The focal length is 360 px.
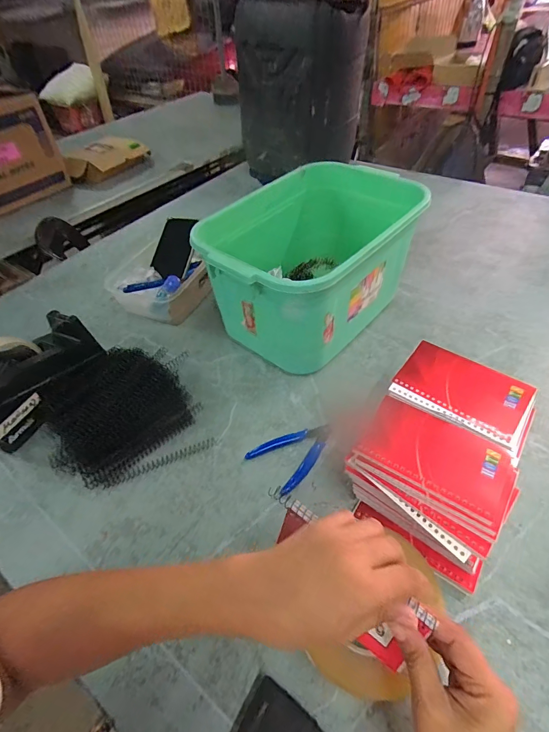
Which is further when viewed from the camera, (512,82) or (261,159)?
(512,82)

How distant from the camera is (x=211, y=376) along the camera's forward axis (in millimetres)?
591

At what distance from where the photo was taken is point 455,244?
2.646ft

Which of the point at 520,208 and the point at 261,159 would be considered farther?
the point at 261,159

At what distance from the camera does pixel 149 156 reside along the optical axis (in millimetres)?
1826

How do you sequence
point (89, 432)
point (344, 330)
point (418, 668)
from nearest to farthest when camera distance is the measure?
point (418, 668), point (89, 432), point (344, 330)

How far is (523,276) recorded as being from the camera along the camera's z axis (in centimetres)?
71.1

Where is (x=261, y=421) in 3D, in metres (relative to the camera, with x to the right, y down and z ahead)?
(-0.018, 0.079, 0.525)

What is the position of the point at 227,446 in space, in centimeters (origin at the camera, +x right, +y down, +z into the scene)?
(-6.5, 11.1, 50.3)

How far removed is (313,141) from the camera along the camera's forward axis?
93.8cm

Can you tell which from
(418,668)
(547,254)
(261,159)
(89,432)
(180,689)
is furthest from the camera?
(261,159)

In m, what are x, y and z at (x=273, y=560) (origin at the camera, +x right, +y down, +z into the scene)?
(0.000, 0.130, 0.244)

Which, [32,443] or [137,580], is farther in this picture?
[32,443]

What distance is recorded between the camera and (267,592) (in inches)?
8.99

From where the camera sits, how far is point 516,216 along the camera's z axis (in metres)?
0.858

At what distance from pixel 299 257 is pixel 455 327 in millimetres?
326

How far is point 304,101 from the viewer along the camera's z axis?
0.890 m

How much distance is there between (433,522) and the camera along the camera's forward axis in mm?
335

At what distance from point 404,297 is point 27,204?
1.713 m

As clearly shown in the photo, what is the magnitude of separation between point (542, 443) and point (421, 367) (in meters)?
0.198

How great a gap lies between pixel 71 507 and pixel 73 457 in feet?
0.210

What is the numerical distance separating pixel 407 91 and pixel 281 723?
244.8 centimetres

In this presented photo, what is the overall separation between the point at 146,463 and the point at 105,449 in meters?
0.064
